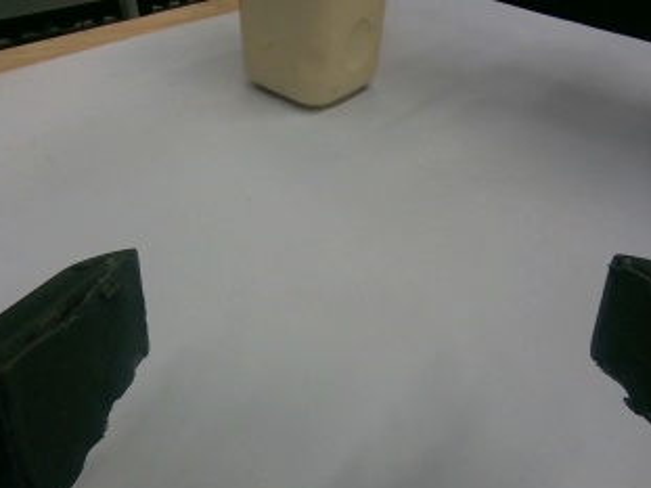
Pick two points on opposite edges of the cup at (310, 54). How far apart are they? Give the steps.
True size ≈ 9.7 cm
Opposite edges: (243, 54), (377, 54)
Size in the image = 377 - 243 = 134 px
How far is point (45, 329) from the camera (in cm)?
6.2
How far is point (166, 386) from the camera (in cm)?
16.8
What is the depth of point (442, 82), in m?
0.375
